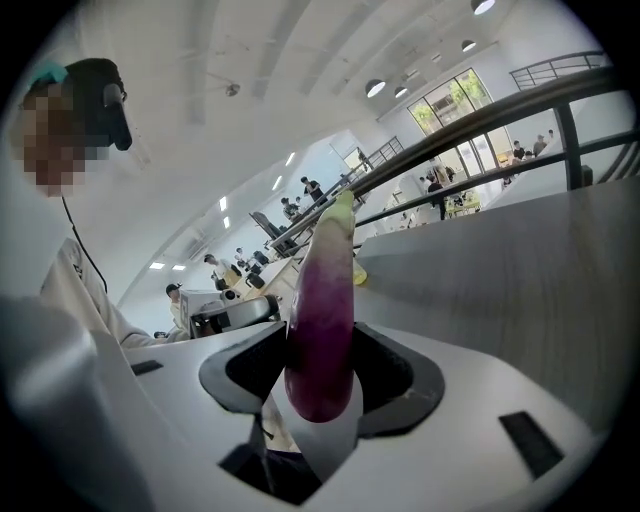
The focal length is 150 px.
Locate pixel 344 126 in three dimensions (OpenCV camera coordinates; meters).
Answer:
(0.775, -3.943, 3.964)

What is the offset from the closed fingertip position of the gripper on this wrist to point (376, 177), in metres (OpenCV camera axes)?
(0.267, -0.391, 0.527)

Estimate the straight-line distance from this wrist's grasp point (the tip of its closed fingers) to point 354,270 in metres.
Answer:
0.44

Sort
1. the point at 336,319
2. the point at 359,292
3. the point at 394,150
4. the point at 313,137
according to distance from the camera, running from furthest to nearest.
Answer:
the point at 394,150
the point at 313,137
the point at 359,292
the point at 336,319

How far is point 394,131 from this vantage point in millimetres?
4868

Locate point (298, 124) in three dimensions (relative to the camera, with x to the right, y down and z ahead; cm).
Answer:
(-52.1, -306.5, 301.8)

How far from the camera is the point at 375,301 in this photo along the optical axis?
437mm

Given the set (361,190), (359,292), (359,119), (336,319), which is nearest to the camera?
(336,319)

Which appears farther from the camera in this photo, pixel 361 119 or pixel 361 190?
pixel 361 119

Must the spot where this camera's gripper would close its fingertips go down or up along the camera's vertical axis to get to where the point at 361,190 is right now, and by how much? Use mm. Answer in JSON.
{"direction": "up", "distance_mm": 365}

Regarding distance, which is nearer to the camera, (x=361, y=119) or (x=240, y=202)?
(x=361, y=119)

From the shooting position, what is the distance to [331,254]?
3.95 inches

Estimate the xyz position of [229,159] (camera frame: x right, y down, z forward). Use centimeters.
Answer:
(-160.7, -162.4, 221.0)

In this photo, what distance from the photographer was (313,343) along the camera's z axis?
88 mm

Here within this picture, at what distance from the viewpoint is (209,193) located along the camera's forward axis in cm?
205.0

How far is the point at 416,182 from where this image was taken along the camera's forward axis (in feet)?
18.42

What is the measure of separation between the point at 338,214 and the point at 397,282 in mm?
407

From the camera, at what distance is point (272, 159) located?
2.70m

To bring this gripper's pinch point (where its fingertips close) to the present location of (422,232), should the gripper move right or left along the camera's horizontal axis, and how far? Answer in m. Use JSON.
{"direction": "right", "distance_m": 0.390}

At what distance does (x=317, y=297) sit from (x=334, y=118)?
212.45 inches

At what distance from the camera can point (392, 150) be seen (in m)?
4.97

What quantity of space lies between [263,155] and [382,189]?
3.46 metres

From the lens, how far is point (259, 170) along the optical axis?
8.408 ft

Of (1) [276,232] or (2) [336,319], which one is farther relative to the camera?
(1) [276,232]

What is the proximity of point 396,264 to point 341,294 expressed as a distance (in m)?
0.47

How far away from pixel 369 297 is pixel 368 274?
4.42 inches

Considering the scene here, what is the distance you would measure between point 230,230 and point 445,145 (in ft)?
23.32
